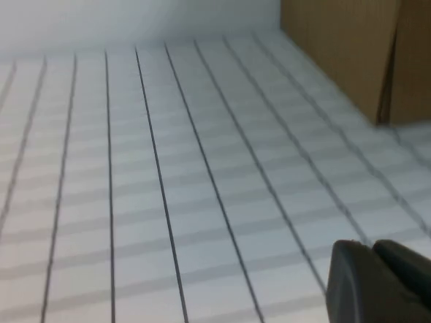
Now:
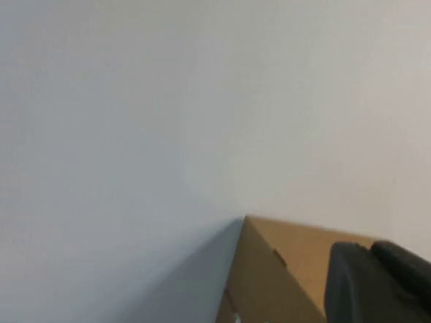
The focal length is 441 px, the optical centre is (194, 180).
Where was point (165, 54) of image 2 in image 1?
out of view
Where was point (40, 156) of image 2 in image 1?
out of view
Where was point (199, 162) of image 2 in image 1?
out of view
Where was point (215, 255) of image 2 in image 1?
out of view
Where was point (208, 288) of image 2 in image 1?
out of view
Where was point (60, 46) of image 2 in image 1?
out of view
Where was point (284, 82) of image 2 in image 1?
out of view
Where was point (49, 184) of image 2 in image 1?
out of view
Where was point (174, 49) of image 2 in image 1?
out of view
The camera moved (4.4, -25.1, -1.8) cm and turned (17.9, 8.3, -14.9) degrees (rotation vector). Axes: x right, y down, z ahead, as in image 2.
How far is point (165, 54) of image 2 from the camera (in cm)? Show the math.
Match in image 1: out of view, so can't triangulate
Depth ≈ 55.0 cm
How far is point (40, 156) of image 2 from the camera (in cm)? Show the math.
Match in image 1: out of view, so can't triangulate
Depth ≈ 57.4 cm
